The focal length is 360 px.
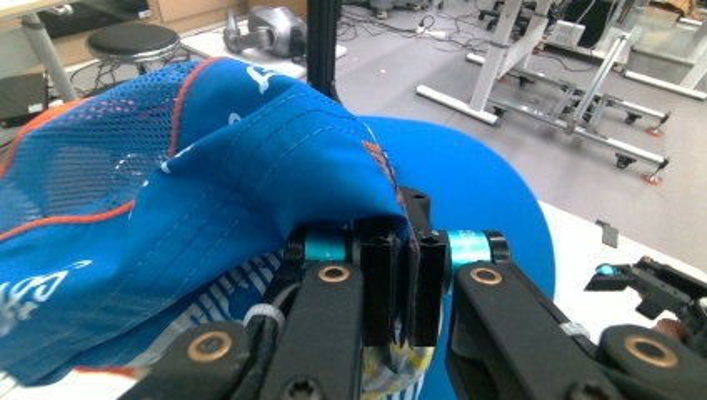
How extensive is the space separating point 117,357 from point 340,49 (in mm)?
2662

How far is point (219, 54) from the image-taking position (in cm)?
226.1

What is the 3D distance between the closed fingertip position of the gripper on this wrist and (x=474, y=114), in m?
2.064

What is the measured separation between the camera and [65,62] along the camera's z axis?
81.80 inches

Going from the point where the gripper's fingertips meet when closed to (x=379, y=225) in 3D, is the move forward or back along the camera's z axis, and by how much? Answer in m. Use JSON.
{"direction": "back", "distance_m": 0.023}

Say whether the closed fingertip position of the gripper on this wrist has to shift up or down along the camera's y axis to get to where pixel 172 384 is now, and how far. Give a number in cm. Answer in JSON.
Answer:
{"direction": "down", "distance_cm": 1.9}

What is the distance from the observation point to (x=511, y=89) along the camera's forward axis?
2.322 meters

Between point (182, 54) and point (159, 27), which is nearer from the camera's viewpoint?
point (159, 27)

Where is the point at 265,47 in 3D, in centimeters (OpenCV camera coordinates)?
(-53.6, -93.2, 220.2)

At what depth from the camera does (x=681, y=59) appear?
3.041 m

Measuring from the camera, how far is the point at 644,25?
3.279m

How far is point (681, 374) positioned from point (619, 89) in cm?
315.6

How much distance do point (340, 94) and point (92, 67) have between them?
1466mm

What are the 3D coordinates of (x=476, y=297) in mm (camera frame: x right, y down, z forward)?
(23, 18, 67)

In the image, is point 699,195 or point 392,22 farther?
point 392,22

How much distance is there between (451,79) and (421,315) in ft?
8.212

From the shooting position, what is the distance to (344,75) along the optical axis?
2279 mm

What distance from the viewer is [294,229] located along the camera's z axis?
9.5 cm

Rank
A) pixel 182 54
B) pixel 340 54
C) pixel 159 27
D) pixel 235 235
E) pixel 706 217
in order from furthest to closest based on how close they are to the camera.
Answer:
pixel 340 54 > pixel 182 54 > pixel 706 217 > pixel 159 27 > pixel 235 235

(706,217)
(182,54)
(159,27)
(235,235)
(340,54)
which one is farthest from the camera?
(340,54)

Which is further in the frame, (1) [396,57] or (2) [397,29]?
(2) [397,29]

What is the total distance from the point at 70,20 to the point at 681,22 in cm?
446.2

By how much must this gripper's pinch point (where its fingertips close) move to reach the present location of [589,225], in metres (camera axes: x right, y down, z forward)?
(0.358, 0.033, 0.448)

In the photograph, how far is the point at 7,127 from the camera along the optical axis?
1.598 metres

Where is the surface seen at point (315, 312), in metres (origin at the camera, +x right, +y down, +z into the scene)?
(-0.007, 0.020, 0.063)

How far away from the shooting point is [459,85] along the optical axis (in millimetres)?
2313

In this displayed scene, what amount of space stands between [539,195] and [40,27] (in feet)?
6.903
